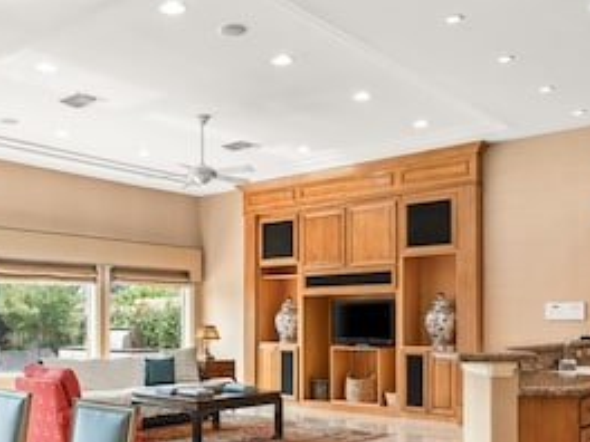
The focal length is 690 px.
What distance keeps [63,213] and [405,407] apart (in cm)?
506

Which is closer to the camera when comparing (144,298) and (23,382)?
(23,382)

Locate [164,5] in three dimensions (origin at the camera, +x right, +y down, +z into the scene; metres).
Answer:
(-0.89, -1.41, 4.71)

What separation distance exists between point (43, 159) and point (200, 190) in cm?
286

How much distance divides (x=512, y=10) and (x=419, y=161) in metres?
3.77

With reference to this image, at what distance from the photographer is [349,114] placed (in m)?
7.51

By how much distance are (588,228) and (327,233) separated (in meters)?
3.16

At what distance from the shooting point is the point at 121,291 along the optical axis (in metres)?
9.72

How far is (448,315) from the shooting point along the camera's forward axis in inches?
336

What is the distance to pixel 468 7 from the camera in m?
5.12

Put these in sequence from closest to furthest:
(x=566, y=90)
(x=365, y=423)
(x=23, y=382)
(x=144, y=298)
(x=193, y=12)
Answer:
(x=193, y=12)
(x=23, y=382)
(x=566, y=90)
(x=365, y=423)
(x=144, y=298)

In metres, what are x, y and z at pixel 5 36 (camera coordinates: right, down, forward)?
(-2.09, -1.32, 4.91)

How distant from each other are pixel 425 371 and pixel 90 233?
186 inches

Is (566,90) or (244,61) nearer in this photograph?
(244,61)

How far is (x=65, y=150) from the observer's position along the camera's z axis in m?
8.21

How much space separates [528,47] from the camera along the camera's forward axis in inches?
231

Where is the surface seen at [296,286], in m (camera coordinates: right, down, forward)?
(-0.02, 0.98, 10.09)

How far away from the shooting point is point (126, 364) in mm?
7619

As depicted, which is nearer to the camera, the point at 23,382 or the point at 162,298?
the point at 23,382

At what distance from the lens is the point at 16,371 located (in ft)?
26.7

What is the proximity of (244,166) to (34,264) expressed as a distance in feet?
10.2

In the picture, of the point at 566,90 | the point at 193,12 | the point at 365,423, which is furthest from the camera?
the point at 365,423

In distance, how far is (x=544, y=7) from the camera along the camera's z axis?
5.17 m
